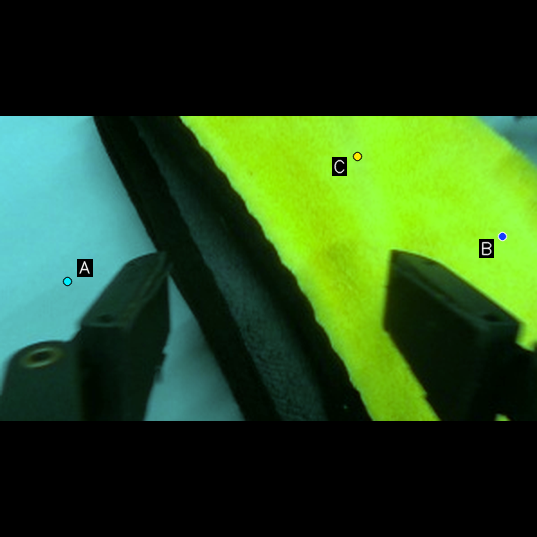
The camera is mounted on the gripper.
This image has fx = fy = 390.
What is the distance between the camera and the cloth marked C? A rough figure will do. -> Maybe 16 cm.
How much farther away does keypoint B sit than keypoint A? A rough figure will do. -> Just about 3 cm.
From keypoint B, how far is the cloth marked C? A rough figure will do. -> 7 cm or so.
